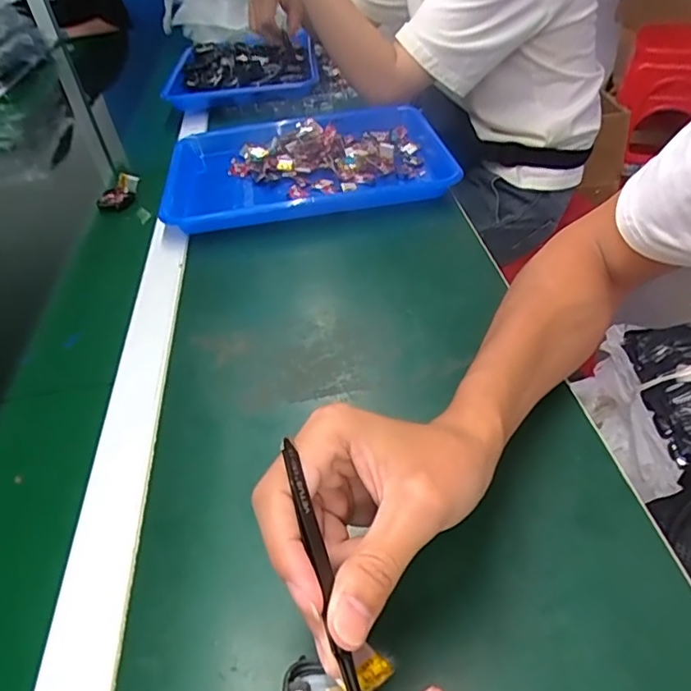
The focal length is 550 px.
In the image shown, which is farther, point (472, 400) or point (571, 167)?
point (571, 167)

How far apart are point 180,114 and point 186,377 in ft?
1.99

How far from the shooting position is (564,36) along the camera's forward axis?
81.0 cm

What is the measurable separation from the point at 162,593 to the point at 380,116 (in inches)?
24.94

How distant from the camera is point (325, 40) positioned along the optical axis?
82.0cm

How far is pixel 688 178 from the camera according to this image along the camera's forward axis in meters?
0.32

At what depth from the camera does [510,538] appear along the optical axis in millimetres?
310

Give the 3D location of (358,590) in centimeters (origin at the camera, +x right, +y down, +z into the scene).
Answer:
(0.5, 9.5, 21.4)

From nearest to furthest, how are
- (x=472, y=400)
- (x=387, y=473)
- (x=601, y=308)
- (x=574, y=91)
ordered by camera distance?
(x=387, y=473) < (x=472, y=400) < (x=601, y=308) < (x=574, y=91)

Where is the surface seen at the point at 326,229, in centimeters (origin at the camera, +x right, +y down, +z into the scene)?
(-2.1, -12.8, 60.8)

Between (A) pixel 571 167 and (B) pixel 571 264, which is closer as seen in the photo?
(B) pixel 571 264

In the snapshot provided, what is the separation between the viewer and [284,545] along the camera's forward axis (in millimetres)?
217

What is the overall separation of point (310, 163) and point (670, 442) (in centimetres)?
59.4

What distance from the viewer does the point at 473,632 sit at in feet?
0.91

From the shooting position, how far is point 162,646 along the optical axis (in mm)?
285

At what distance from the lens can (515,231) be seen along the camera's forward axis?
0.97 metres

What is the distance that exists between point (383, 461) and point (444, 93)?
2.429 ft

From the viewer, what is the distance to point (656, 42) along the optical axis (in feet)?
4.86

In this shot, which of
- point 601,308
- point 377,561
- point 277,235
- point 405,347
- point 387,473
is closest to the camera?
point 377,561

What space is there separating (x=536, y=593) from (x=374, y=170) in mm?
503

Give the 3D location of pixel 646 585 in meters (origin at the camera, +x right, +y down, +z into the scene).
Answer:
(0.159, 0.127, 0.290)

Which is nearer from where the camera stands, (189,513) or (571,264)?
(189,513)
